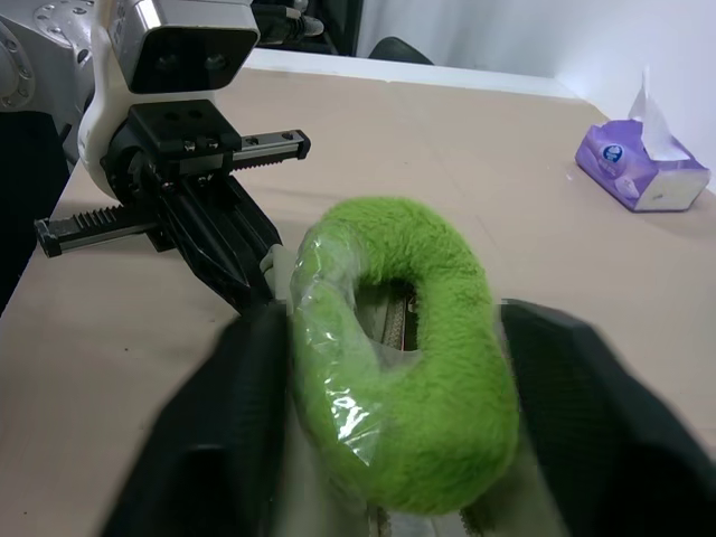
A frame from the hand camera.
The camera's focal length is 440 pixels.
Give me the direct distance from the keychain at (407,337) to the point at (644,224). No need to be exact. Answer: 52 cm.
Using depth, how far is the point at (307,319) from the point at (168,86)? No need to be exact. Answer: 13 cm.
How far apart, point to point, are the point at (566,367) and the point at (337,279)? No need to be exact. Answer: 5 cm.
Camera distance of the keychain at (407,337)? No need to be exact. Answer: 10 cm.
Judging from the image, how far is the point at (620,148) from the point at (525,365)? No need to be exact. Answer: 56 cm.
From where this photo was taken, how far away is the point at (566,367)? No need to be exact. Answer: 7 cm.
Can you tell how far the point at (525,365) is from the camera? No need to be exact. Answer: 9 cm.
